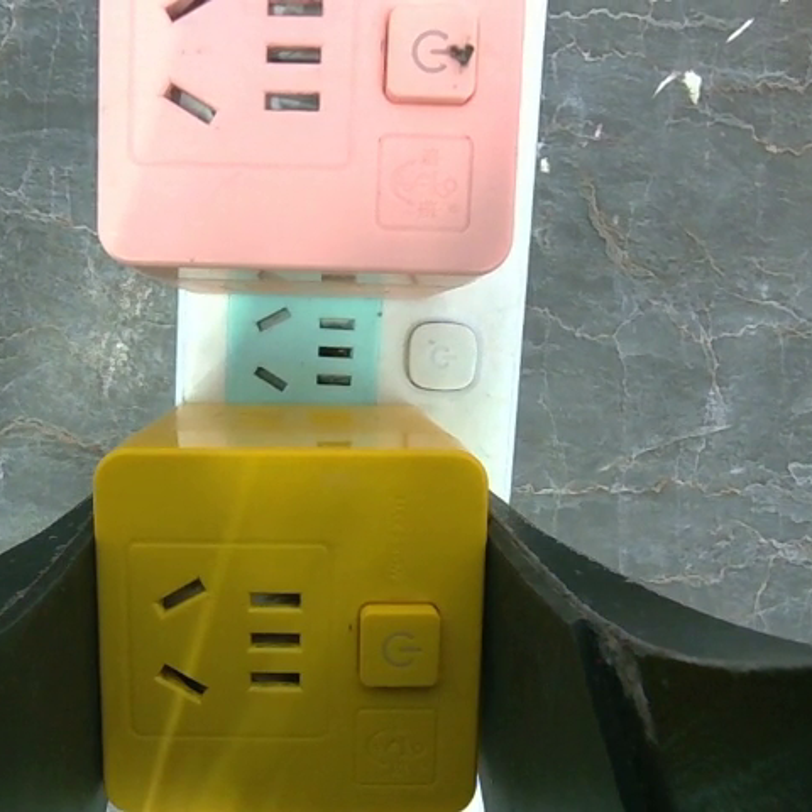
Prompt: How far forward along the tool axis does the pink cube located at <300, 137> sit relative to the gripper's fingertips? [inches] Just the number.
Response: 0.5

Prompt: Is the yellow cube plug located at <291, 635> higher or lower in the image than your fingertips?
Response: lower

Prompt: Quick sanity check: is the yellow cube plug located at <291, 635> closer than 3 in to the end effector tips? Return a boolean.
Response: true

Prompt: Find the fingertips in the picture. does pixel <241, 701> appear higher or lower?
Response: lower

